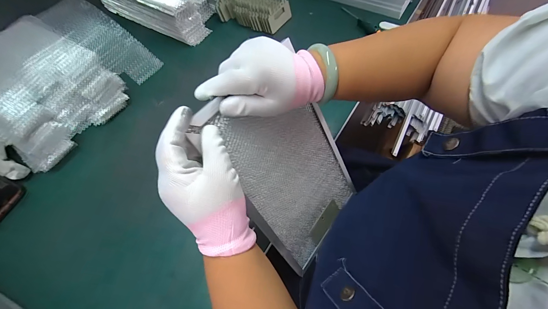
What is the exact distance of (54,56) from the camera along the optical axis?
1.470 feet

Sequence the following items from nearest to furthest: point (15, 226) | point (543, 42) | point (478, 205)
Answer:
point (478, 205), point (543, 42), point (15, 226)

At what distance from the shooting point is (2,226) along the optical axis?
408mm

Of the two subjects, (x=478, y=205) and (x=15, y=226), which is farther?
(x=15, y=226)

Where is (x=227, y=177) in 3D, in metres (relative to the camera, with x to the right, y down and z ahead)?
(-0.044, 0.022, 0.226)

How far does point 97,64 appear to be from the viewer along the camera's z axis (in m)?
0.459

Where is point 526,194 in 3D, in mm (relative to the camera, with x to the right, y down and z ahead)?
(166, 26, 154)

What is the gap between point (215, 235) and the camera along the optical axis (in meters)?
0.221

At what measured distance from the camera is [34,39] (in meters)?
0.472

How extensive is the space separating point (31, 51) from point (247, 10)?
1.470 feet

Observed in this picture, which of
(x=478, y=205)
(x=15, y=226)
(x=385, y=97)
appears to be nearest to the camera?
(x=478, y=205)

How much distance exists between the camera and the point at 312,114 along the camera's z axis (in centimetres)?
39.0

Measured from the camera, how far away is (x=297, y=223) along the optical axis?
1.313 ft

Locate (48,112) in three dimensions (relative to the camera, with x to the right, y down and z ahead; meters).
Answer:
(-0.417, -0.077, 0.434)

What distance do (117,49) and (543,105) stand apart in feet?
1.998

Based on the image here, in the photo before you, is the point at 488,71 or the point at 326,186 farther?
the point at 326,186

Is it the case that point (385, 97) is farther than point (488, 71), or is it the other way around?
point (385, 97)

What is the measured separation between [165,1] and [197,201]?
0.524 m

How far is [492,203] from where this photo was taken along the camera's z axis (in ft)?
0.536

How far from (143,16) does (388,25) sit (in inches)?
24.18

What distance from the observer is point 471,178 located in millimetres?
188

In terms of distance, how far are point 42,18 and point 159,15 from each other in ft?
0.770

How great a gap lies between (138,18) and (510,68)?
0.761 m
